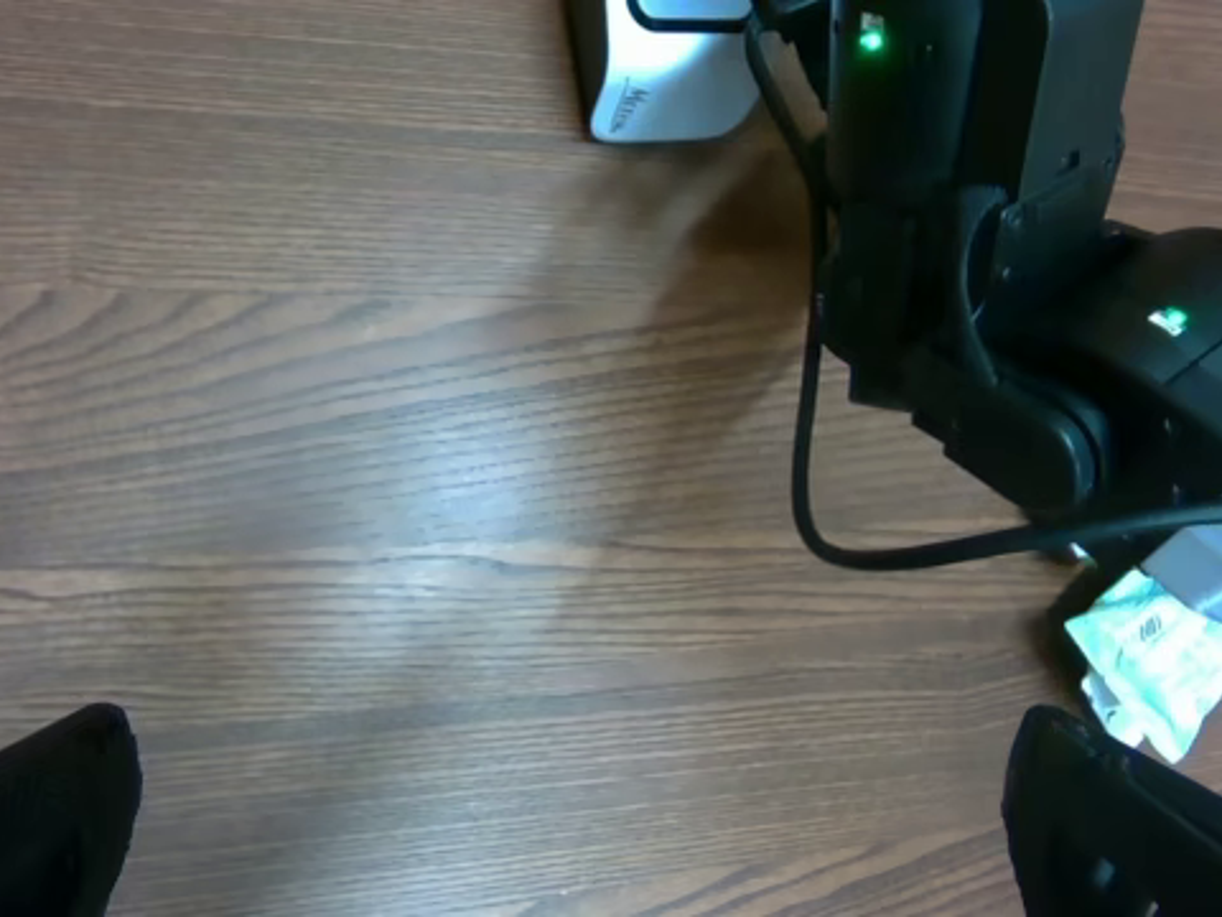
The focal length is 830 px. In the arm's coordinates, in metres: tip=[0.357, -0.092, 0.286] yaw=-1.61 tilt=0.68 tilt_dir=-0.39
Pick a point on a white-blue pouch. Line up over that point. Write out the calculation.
White-blue pouch: pixel (1154, 655)
Going straight down, the gripper lands at: (379, 645)
Offset right in the picture ≈ 0.372 m
Offset up in the picture ≈ -0.004 m
Picture right, in the arm's axes = (cos(yaw), sin(yaw)) = (cos(-1.61), sin(-1.61)) = (-0.039, -0.999)
Picture up, in the arm's axes = (-sin(yaw), cos(yaw)) = (0.999, -0.039)
Move = offset right × picture right + offset up × picture up = 0.372 × (-0.039, -0.999) + (-0.004) × (0.999, -0.039) = (-0.019, -0.371) m
Goal = tip + move = (0.357, -0.092) + (-0.019, -0.371) = (0.338, -0.463) m
Distance to move = √((-0.019)² + (-0.371)²) = 0.371 m
Lined up before the move (within 0.02 m)? 0.371 ≥ 0.02, so no
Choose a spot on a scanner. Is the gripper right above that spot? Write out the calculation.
Scanner: pixel (663, 75)
Going straight down, the gripper lands at: (379, 645)
Offset right in the picture ≈ 0.117 m
Offset up in the picture ≈ 0.271 m
Picture right, in the arm's axes = (cos(yaw), sin(yaw)) = (cos(-1.61), sin(-1.61)) = (-0.039, -0.999)
Picture up, in the arm's axes = (-sin(yaw), cos(yaw)) = (0.999, -0.039)
Move = offset right × picture right + offset up × picture up = 0.117 × (-0.039, -0.999) + 0.271 × (0.999, -0.039) = (0.266, -0.127) m
Goal = tip + move = (0.357, -0.092) + (0.266, -0.127) = (0.623, -0.219) m
Distance to move = √(0.266² + (-0.127)²) = 0.295 m
Lined up (within 0.02 m)? 0.295 ≥ 0.02, so no
